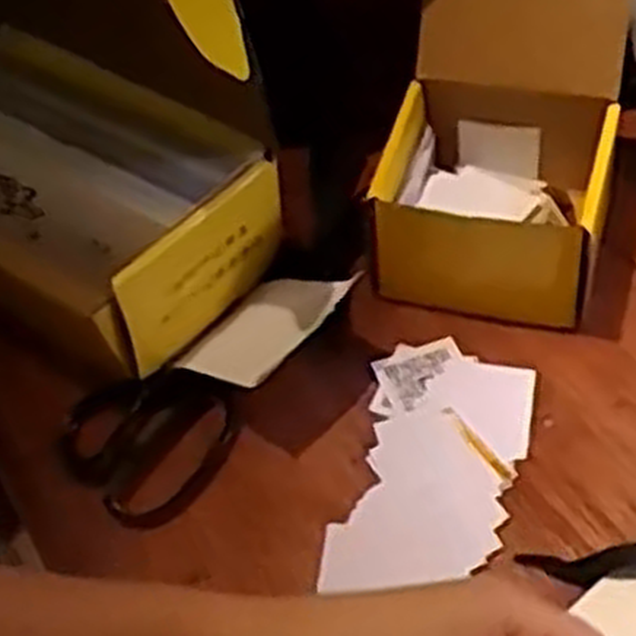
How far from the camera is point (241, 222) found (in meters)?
0.532

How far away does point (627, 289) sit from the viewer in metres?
0.558

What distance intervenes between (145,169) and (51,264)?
95 mm

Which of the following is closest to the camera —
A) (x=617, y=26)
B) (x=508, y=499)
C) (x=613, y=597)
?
(x=613, y=597)

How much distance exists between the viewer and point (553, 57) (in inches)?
21.26

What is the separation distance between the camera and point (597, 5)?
0.530m

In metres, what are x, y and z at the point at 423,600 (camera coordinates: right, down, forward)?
(0.035, 0.092, 0.363)

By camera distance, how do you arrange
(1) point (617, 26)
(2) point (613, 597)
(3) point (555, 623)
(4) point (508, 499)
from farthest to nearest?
(1) point (617, 26) > (4) point (508, 499) > (2) point (613, 597) > (3) point (555, 623)

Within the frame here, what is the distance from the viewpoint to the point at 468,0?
55.2 centimetres

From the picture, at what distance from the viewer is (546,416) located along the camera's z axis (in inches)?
20.18

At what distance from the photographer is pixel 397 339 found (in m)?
0.545

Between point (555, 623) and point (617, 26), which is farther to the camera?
point (617, 26)

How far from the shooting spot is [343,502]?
48.8 cm

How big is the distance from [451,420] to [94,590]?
0.193 meters

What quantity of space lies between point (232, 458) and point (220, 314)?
8.3 centimetres

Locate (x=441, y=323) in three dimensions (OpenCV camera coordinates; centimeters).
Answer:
(6.3, 0.2, 54.7)

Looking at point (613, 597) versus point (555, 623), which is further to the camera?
point (613, 597)

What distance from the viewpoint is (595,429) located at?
1.661 feet

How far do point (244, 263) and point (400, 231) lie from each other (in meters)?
0.082

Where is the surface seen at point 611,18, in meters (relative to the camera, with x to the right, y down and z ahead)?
(0.150, -0.152, 0.529)

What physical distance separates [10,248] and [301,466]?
22.2 centimetres

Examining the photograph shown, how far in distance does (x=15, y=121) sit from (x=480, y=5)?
0.257 meters
